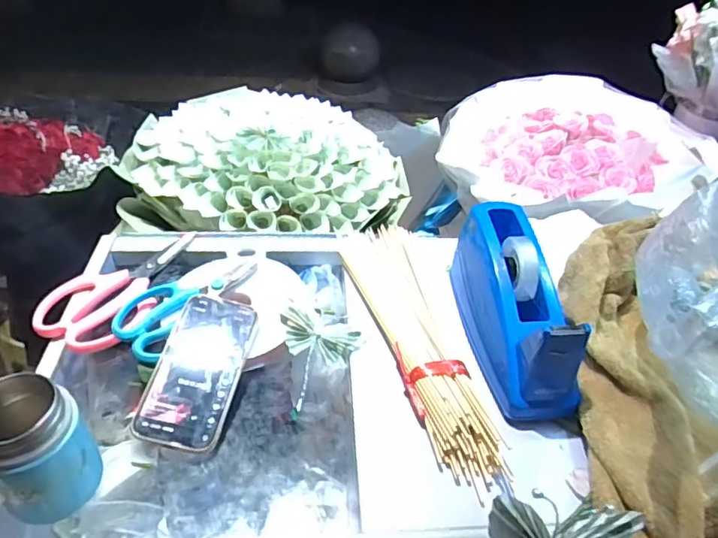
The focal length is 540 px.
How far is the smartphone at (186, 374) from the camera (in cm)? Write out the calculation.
Edge pixels: (221, 297), (168, 447)
Physical span parallel to the image plane ≈ 14.6 cm
Apparent span = √((221 − 168)² + (447 − 297)²) = 159 px
Depth = focal length × physical span ÷ apparent span = 540 × 14.6 ÷ 159 = 49.6 cm
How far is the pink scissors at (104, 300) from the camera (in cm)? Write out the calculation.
Edge pixels: (35, 308), (184, 249)
Physical span parallel to the image plane ≈ 17.8 cm
Apparent span = √((184 − 35)² + (308 − 249)²) = 160 px
Depth = focal length × physical span ÷ apparent span = 540 × 17.8 ÷ 160 = 60.1 cm
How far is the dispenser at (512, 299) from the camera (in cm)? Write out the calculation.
Edge pixels: (472, 208), (570, 415)
Physical span parallel to the image plane ≈ 23.2 cm
Apparent span = √((570 − 472)² + (415 − 208)²) = 229 px
Depth = focal length × physical span ÷ apparent span = 540 × 23.2 ÷ 229 = 54.7 cm
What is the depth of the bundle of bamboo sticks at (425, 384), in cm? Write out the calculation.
Edge pixels: (361, 233), (483, 506)
Physical span parallel to the image plane ≈ 31.2 cm
Apparent span = √((483 − 361)² + (506 − 233)²) = 299 px
Depth = focal length × physical span ÷ apparent span = 540 × 31.2 ÷ 299 = 56.3 cm
